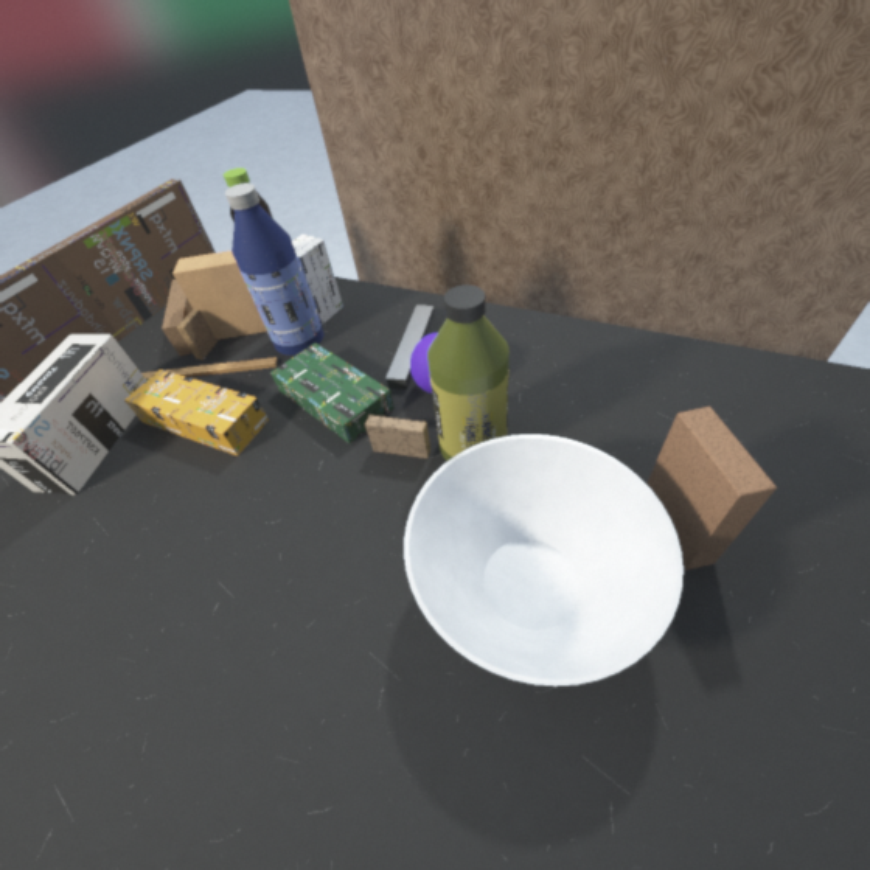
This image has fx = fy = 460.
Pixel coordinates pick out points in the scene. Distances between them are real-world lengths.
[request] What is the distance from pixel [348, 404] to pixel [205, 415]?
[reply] 0.148 metres
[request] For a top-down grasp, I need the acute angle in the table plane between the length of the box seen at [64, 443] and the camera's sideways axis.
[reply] 82 degrees
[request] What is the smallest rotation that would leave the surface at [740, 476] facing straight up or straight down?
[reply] 0 degrees
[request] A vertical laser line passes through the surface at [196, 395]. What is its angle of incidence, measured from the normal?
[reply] 0 degrees
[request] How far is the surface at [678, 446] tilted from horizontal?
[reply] 90 degrees
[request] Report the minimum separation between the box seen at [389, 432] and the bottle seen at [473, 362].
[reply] 0.009 metres
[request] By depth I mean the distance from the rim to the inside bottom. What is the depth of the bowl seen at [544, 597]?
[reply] 0.073 metres
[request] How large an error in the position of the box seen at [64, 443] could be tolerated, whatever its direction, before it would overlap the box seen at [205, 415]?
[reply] 0.016 metres
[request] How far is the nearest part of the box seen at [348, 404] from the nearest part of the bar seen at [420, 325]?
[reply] 0.018 metres
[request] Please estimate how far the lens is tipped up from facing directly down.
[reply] 41 degrees
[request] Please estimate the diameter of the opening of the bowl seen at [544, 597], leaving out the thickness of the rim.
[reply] 0.173 metres
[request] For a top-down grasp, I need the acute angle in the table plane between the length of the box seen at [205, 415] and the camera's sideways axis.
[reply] 24 degrees
